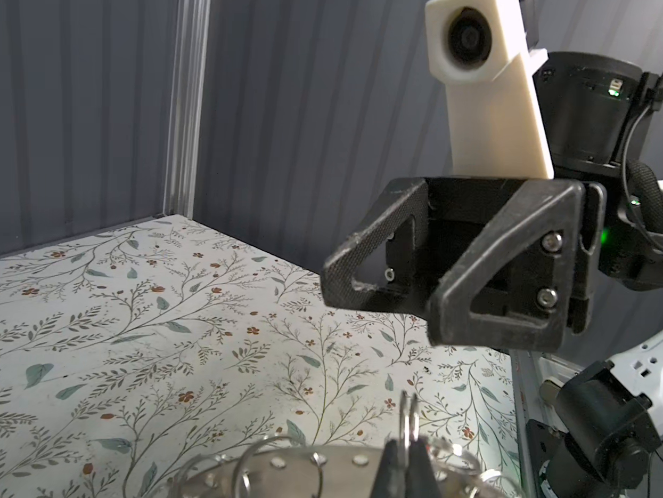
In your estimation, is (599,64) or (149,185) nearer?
(599,64)

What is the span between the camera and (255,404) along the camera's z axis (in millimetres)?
415

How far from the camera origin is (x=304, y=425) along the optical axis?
39.9 centimetres

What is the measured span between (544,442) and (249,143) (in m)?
0.690

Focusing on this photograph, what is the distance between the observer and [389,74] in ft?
1.996

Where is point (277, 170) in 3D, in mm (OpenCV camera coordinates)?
(-97, -143, 743)

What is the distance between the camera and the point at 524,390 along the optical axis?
51.4 centimetres

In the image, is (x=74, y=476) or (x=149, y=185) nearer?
(x=74, y=476)

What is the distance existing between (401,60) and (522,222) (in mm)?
560

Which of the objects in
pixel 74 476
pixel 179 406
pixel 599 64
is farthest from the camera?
pixel 179 406

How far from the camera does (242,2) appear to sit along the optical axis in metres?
0.680

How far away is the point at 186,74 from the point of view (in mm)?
738

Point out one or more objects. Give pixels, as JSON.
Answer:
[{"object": "keyring", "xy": [279, 467]}, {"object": "wire ring", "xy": [409, 419]}]

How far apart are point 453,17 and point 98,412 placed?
1.383ft

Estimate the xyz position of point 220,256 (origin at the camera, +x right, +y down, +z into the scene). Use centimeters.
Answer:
(-18.7, 1.4, 68.9)

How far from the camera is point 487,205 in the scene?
0.155 metres

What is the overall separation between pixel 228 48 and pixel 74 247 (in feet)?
1.316

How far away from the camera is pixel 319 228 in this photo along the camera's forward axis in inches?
29.17
